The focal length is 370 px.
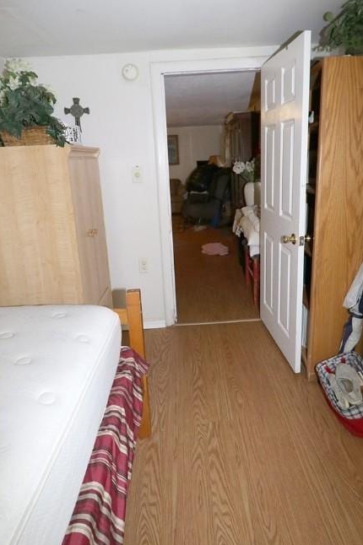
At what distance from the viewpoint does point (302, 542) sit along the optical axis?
4.30 ft

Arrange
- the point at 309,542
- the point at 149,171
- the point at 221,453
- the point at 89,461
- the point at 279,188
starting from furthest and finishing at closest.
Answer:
the point at 149,171, the point at 279,188, the point at 221,453, the point at 309,542, the point at 89,461

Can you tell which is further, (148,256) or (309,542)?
(148,256)

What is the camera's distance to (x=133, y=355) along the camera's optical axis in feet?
4.99

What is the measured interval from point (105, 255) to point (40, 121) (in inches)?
40.9

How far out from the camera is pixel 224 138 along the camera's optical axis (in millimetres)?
7627

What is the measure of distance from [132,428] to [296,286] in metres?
1.25

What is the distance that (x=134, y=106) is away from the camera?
2.58 meters

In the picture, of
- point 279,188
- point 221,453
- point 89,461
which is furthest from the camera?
point 279,188

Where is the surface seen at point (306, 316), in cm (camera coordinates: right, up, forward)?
(82, -29, 238)

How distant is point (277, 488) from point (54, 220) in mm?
1546

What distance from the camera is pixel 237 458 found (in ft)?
5.53

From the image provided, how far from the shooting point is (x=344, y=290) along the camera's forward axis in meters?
2.06

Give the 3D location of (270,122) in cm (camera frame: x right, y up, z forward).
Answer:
(58, 97, 236)

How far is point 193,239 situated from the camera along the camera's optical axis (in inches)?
237

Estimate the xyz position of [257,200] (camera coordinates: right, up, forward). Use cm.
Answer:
(79, 74, 374)

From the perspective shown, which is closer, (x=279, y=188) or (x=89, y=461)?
(x=89, y=461)

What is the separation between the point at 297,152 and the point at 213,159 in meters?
6.13

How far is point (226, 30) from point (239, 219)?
198cm

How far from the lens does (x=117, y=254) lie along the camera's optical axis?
9.44ft

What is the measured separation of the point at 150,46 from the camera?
7.79 feet

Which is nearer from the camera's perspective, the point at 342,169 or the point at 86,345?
the point at 86,345

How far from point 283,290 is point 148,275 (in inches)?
42.6
